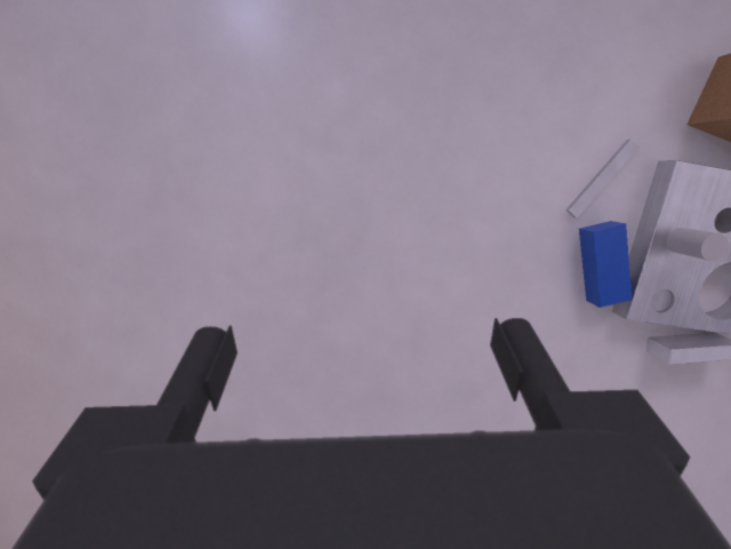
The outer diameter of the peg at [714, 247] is 0.8 in.
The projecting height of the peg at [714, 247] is 1.3 in.
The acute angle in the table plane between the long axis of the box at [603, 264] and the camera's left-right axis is 77 degrees.
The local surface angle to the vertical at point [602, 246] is 90 degrees.
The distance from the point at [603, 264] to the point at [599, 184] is 2.4 in.
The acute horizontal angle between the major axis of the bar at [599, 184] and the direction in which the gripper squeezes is 50 degrees.
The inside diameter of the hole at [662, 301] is 0.8 in.
